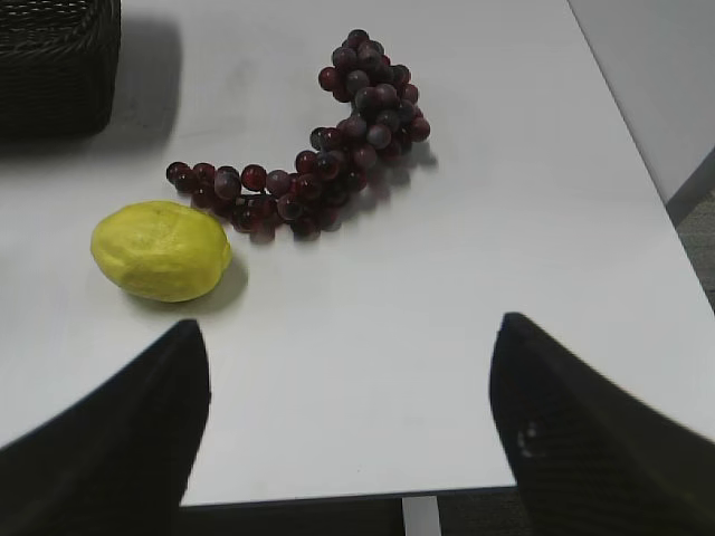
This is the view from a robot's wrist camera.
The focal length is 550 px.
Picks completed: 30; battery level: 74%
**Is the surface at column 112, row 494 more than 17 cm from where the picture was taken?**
No.

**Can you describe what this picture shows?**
A white table holds a bunch of dark red grapes, a yellow fruit and part of a dark basket, with two dark gripper fingers in the foreground.

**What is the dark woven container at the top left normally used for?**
It is normally used for holding or carrying things.

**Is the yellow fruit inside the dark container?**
No, it's on the table.

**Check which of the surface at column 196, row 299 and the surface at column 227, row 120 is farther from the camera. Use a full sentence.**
Seen from the camera, of the surface at column 196, row 299 and the surface at column 227, row 120 the further one is the surface at column 227, row 120.

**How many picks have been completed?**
30 picks

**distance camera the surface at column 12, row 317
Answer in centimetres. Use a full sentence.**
The surface at column 12, row 317 is at a depth of 35.7 cm.

